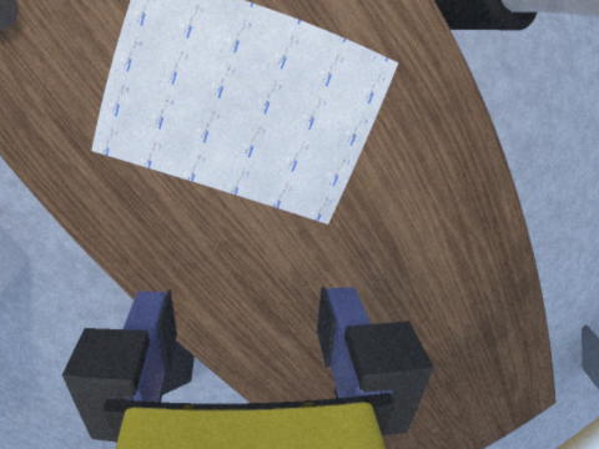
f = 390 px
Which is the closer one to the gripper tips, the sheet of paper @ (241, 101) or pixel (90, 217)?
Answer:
the sheet of paper @ (241, 101)
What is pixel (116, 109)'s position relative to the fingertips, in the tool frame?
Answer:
5.5 in left, 2.0 in up, 11.5 in forward
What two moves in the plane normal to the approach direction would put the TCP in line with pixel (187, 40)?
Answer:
2.3 in left, 4.8 in up
